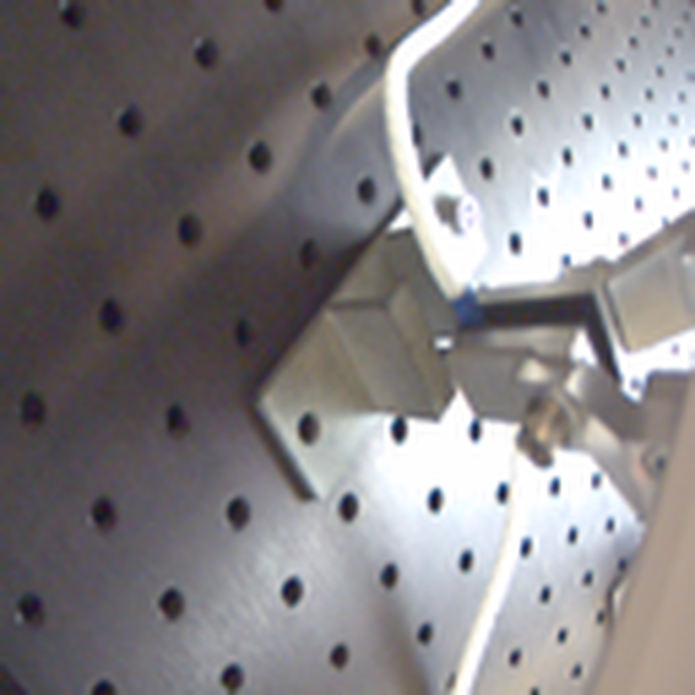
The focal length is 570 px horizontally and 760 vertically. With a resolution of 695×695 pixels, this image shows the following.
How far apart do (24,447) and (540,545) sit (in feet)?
0.62

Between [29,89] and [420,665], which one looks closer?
[29,89]

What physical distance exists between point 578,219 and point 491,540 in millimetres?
111

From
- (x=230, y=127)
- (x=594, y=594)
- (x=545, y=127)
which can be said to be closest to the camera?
(x=230, y=127)

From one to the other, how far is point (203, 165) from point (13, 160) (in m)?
0.05

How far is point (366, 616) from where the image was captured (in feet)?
0.55

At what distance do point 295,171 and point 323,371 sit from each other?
4.2 cm

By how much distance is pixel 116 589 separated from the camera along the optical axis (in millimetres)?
124

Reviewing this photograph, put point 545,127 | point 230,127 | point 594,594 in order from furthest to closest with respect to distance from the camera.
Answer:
point 594,594
point 545,127
point 230,127

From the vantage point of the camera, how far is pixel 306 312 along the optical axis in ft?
0.51

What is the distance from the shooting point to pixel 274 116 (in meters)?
0.15

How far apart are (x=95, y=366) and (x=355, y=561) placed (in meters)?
0.09

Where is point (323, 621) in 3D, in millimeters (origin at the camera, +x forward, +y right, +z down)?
(159, -9, 59)

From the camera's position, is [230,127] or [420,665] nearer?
[230,127]

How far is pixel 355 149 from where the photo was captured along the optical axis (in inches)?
6.41

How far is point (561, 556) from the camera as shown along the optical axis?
23.1 cm

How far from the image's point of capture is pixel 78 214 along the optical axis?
0.387 feet

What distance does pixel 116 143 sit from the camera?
12.3cm

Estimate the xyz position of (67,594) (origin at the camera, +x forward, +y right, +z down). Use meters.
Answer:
(0.117, -0.066, 0.042)

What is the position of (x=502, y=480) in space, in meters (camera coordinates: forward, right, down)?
(0.204, 0.055, 0.036)

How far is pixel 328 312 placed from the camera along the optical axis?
15.3 cm

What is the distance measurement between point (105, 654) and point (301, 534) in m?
0.06

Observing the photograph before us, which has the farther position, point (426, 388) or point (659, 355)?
point (659, 355)
